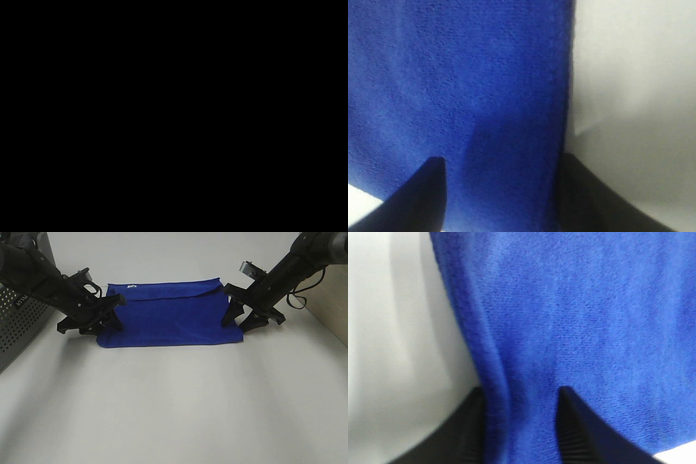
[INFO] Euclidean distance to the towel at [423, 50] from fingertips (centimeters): 6.3
